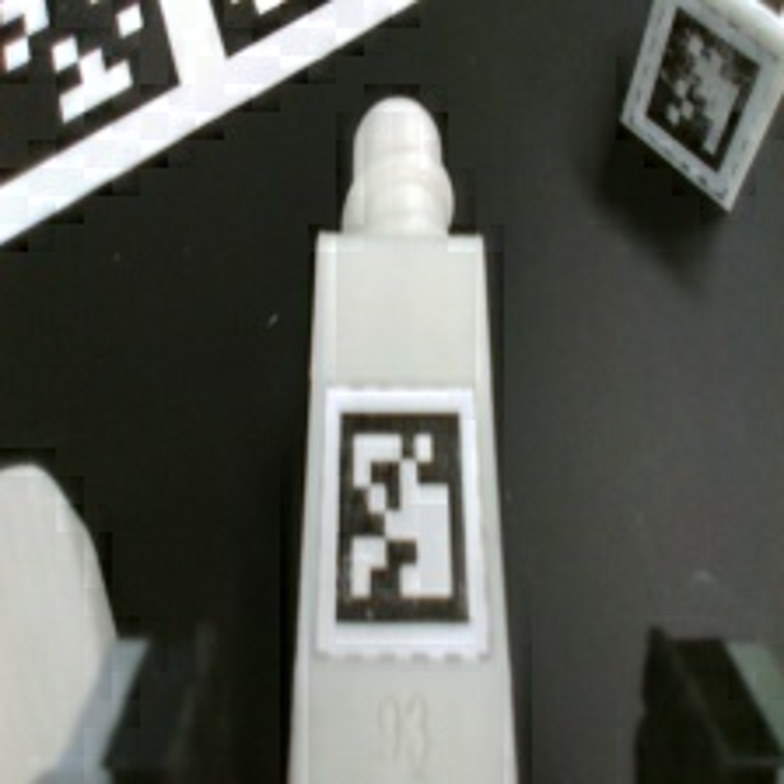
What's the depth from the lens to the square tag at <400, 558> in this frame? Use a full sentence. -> The distance from the camera to the square tag at <400, 558> is 82 millimetres.
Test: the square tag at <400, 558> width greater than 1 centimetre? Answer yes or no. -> yes
